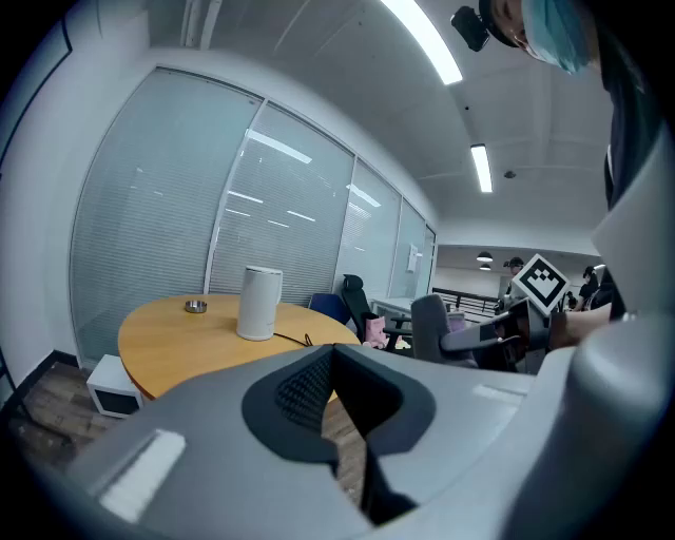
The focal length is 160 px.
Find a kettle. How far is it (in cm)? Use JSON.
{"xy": [258, 303], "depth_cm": 50.8}
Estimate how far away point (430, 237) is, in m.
3.602
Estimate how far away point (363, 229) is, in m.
1.814
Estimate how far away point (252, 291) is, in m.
0.500
